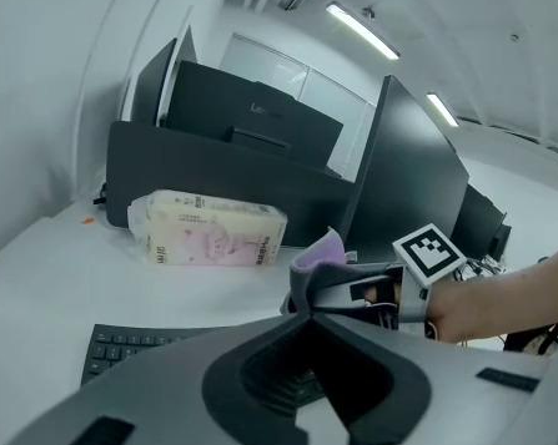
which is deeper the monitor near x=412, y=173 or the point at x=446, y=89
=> the point at x=446, y=89
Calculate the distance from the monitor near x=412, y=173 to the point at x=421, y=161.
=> 3.8 cm
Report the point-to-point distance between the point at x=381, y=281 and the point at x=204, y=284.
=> 31.1 cm
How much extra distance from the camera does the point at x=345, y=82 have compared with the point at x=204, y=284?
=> 217.4 cm
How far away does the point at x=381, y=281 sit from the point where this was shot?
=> 19.1 cm
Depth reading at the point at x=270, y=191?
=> 47.5 cm
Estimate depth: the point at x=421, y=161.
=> 29.1 cm
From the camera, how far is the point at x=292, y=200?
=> 50.4 cm
